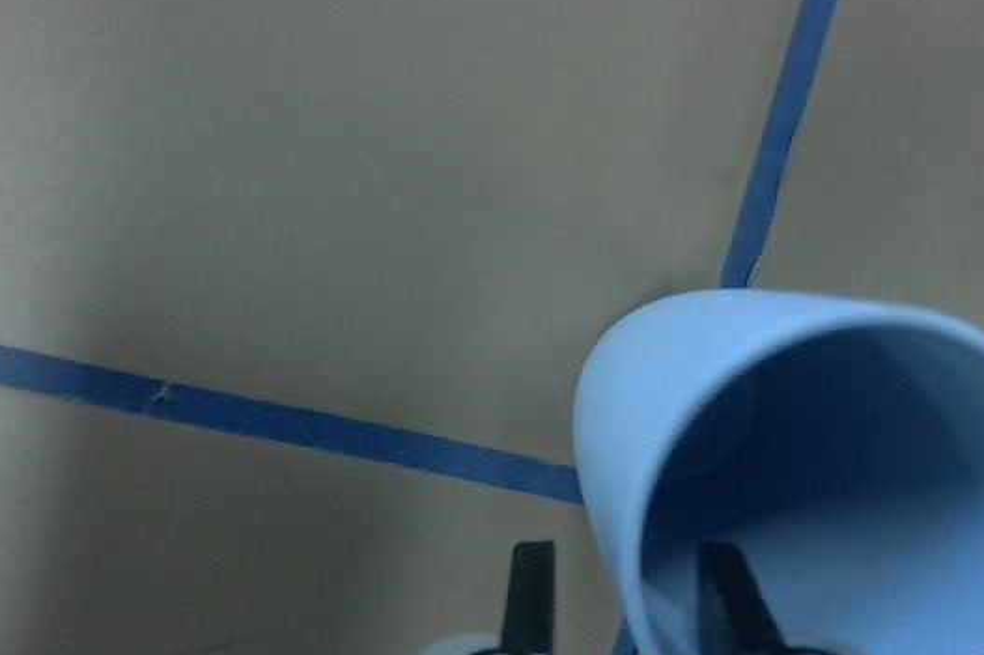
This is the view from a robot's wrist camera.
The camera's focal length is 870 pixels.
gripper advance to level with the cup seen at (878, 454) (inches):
1.8
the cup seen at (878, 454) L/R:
right
